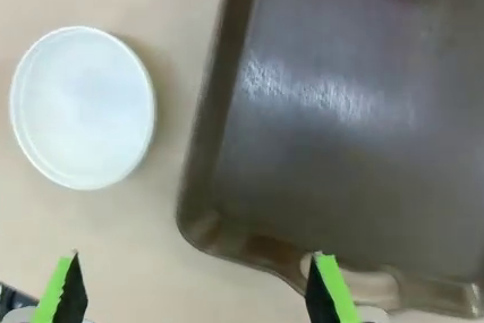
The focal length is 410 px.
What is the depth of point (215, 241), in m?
0.301
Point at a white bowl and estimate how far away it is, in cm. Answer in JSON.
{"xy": [83, 108], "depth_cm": 32.7}
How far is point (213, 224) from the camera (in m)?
0.312
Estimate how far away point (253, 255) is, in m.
0.297
